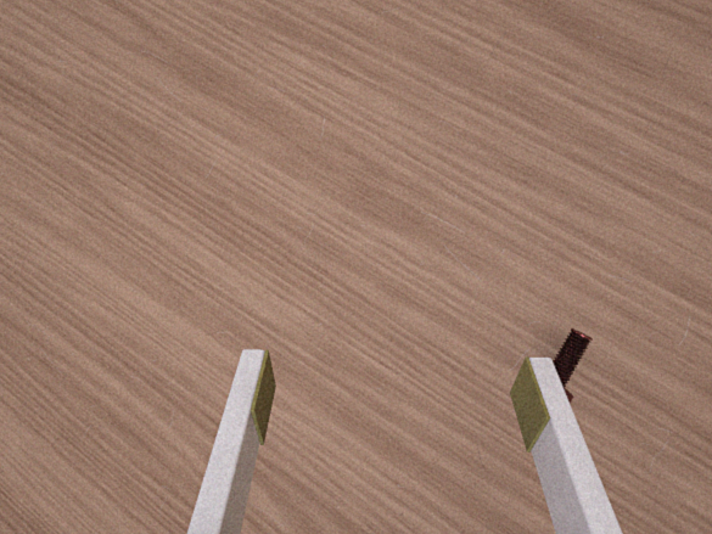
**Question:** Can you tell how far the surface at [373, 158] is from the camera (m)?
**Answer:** 0.168 metres

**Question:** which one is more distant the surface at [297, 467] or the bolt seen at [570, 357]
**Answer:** the surface at [297, 467]

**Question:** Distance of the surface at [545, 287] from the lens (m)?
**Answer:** 0.152 metres

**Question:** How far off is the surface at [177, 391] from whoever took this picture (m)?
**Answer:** 0.201 metres

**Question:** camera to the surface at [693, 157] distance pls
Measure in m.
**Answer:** 0.137 metres

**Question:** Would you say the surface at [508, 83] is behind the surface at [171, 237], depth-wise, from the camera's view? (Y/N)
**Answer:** N

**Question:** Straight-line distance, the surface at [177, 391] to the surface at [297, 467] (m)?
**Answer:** 0.070 metres

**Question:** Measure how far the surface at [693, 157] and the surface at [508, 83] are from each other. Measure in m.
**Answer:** 0.068 metres

